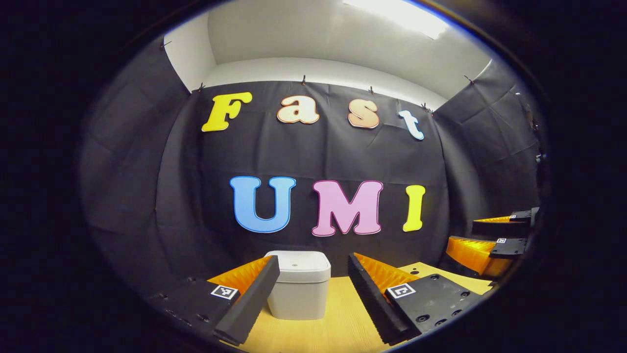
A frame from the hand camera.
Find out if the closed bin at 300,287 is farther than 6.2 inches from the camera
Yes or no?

yes

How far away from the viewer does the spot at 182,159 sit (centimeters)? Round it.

It's roughly 67 centimeters from the lens.

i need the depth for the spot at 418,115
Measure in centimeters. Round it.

The spot at 418,115 sits about 89 centimeters away.

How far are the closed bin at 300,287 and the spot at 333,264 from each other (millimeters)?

I get 462 millimeters.

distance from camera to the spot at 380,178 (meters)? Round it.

I'd estimate 0.77 meters.

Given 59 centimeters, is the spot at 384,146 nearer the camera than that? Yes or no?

no

